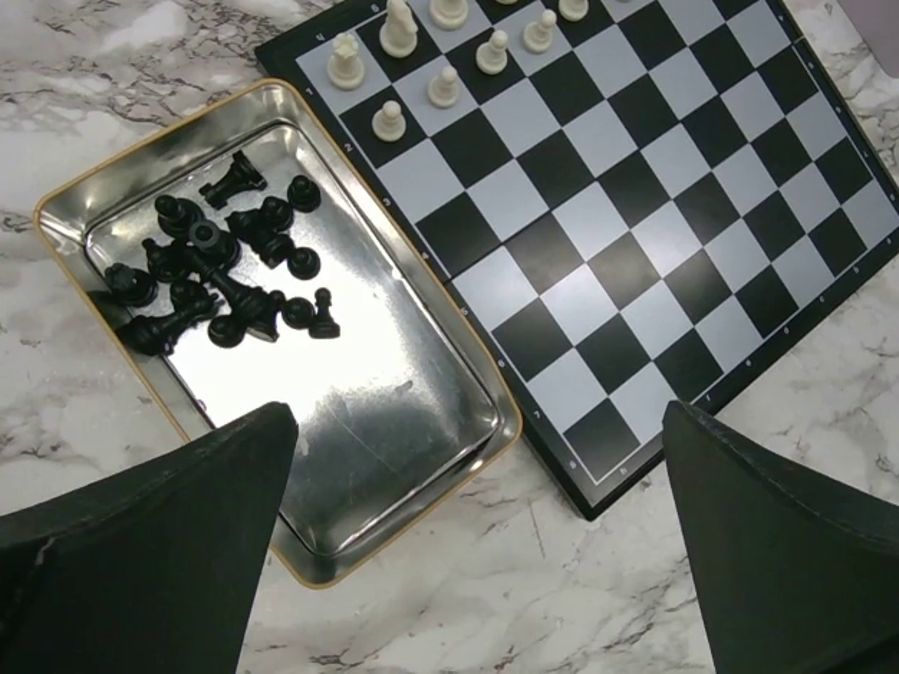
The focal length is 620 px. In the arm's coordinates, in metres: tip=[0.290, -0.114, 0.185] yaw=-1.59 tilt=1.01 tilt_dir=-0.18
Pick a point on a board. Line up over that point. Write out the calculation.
Board: pixel (646, 206)
Going straight down, the gripper lands at: (405, 413)
Gap right in the image ≈ 0.125 m
Gap up in the image ≈ 0.109 m
Image right, in the arm's axes = (cos(yaw), sin(yaw)) = (cos(-1.59), sin(-1.59)) = (-0.019, -1.000)
Image up, in the arm's axes = (-sin(yaw), cos(yaw)) = (1.000, -0.019)
Move = gap right * image right + gap up * image up = 0.125 * (-0.019, -1.000) + 0.109 * (1.000, -0.019) = (0.107, -0.127) m
Target = tip + move = (0.290, -0.114) + (0.107, -0.127) = (0.397, -0.241) m
Length of the move = sqrt(0.107^2 + (-0.127)^2) = 0.166 m
Lined up before moving (within 0.02 m)? 0.166 >= 0.02, so no
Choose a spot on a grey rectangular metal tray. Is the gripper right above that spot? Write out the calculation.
Grey rectangular metal tray: pixel (392, 390)
Going straight down, the gripper lands at: (405, 413)
Gap right in the image ≈ -0.007 m
Gap up in the image ≈ 0.011 m
Image right, in the arm's axes = (cos(yaw), sin(yaw)) = (cos(-1.59), sin(-1.59)) = (-0.019, -1.000)
Image up, in the arm's axes = (-sin(yaw), cos(yaw)) = (1.000, -0.019)
Move = gap right * image right + gap up * image up = -0.007 * (-0.019, -1.000) + 0.011 * (1.000, -0.019) = (0.011, 0.007) m
Target = tip + move = (0.290, -0.114) + (0.011, 0.007) = (0.301, -0.107) m
Length of the move = sqrt(0.011^2 + 0.007^2) = 0.013 m
Lined up (within 0.02 m)? 0.013 < 0.02, so yes
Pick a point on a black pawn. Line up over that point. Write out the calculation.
Black pawn: pixel (325, 329)
Going straight down, the gripper lands at: (405, 413)
Gap right in the image ≈ -0.040 m
Gap up in the image ≈ 0.040 m
Image right, in the arm's axes = (cos(yaw), sin(yaw)) = (cos(-1.59), sin(-1.59)) = (-0.019, -1.000)
Image up, in the arm's axes = (-sin(yaw), cos(yaw)) = (1.000, -0.019)
Move = gap right * image right + gap up * image up = -0.040 * (-0.019, -1.000) + 0.040 * (1.000, -0.019) = (0.041, 0.039) m
Target = tip + move = (0.290, -0.114) + (0.041, 0.039) = (0.331, -0.075) m
Length of the move = sqrt(0.041^2 + 0.039^2) = 0.057 m
Lined up before moving (within 0.02 m)? 0.057 >= 0.02, so no
